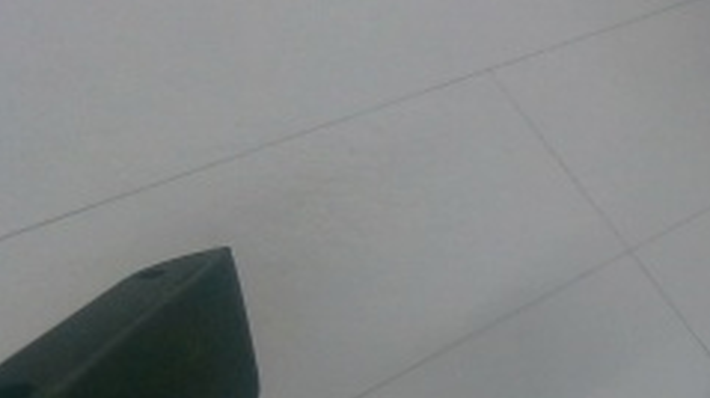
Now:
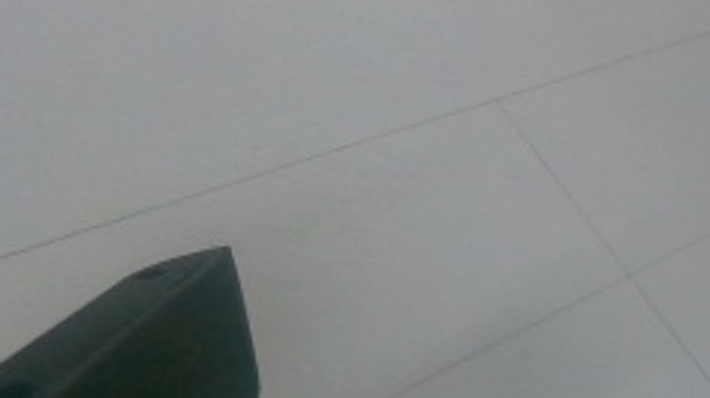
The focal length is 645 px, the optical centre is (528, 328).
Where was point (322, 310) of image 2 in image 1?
[317, 293]
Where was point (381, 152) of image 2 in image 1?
[374, 130]
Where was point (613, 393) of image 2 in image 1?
[615, 375]
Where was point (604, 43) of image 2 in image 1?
[601, 15]
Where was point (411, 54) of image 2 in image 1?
[403, 28]
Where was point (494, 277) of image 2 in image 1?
[493, 258]
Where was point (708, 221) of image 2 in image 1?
[709, 198]
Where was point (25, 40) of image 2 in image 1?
out of view
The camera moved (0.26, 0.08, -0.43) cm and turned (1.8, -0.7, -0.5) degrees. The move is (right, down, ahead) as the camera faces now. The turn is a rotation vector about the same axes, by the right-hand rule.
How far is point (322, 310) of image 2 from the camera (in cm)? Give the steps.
In image 1: (317, 293)
Lens distortion: small
Corrected for the turn = (317, 293) rotated by (-1.8, 0.7, 0.5) degrees = (326, 312)
Shift in x = 326 - 322 = 4 px, too small to triangulate
Depth by eye: about 19.8 cm
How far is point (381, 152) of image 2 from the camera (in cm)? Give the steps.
In image 1: (374, 130)
Lens distortion: small
Corrected for the turn = (374, 130) rotated by (-1.8, 0.7, 0.5) degrees = (385, 151)
Shift in x = 385 - 381 = 4 px, too small to triangulate
Depth by eye: about 23.1 cm
